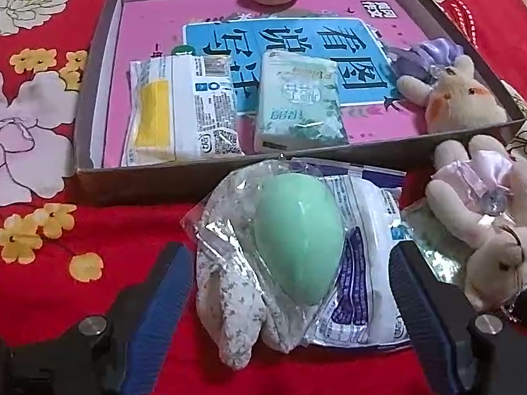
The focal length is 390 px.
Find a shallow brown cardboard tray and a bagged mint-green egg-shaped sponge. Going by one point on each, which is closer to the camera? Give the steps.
Shallow brown cardboard tray: pixel (173, 180), depth: about 19.4 cm
Bagged mint-green egg-shaped sponge: pixel (296, 223), depth: about 16.1 cm
Compare the depths: 16.1 < 19.4
Closer to the camera: bagged mint-green egg-shaped sponge
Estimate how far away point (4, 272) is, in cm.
14.9
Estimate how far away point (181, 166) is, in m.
0.19
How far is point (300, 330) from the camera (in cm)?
16.4
